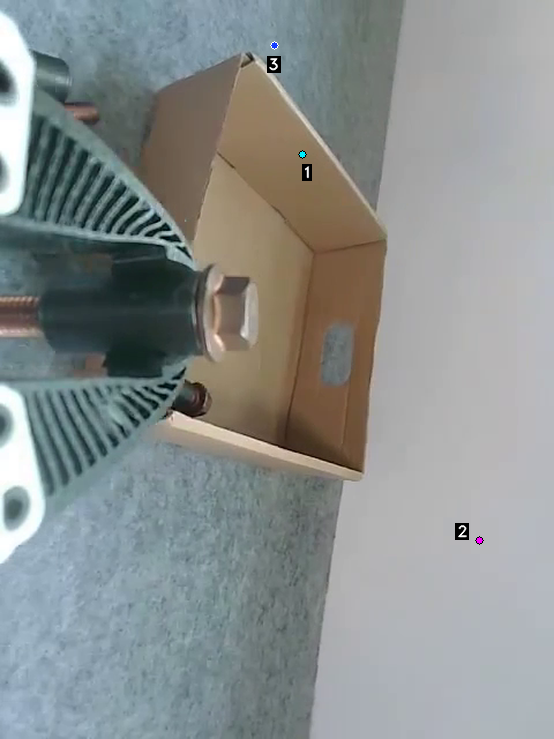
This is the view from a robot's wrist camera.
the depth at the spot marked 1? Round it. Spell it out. Thirty-three centimetres.
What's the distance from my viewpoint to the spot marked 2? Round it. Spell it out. Forty-two centimetres.
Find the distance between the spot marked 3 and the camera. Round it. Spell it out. Forty-three centimetres.
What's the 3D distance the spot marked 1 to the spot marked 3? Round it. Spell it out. Sixteen centimetres.
